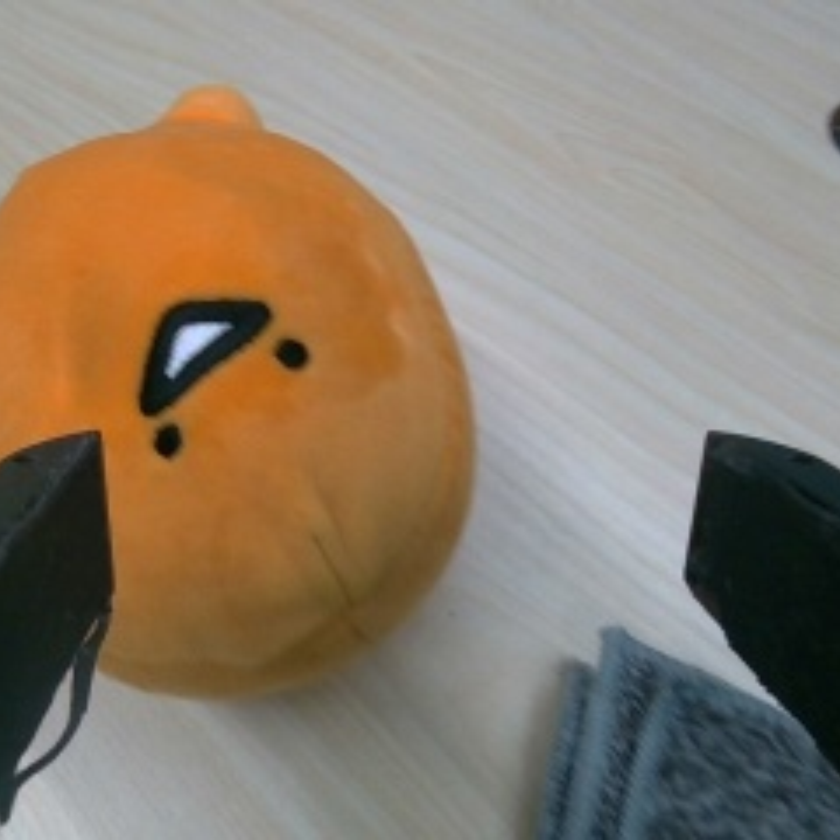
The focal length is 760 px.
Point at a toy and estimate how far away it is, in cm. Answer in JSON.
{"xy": [208, 383], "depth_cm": 13.2}
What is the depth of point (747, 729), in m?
0.17
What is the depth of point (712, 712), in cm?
17.0
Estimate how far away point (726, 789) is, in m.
0.16
